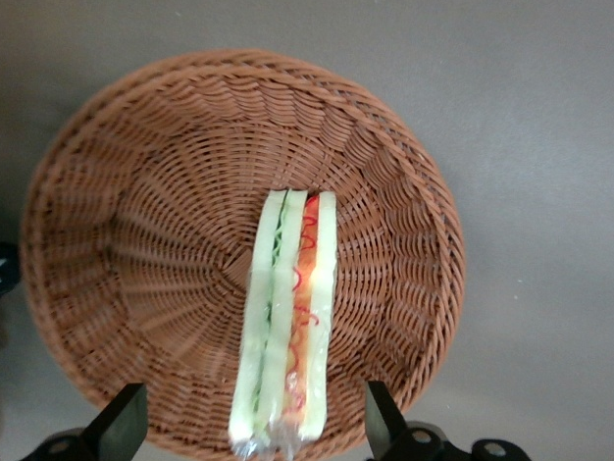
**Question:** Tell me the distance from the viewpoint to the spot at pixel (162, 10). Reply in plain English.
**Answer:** Looks like 25.5 cm.

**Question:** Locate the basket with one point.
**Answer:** (141, 241)

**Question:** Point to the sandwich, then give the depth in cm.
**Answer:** (287, 310), 21.4 cm

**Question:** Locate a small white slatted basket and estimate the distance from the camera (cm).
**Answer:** No small white slatted basket in view, so I can't say.

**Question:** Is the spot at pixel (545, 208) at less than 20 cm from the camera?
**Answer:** no

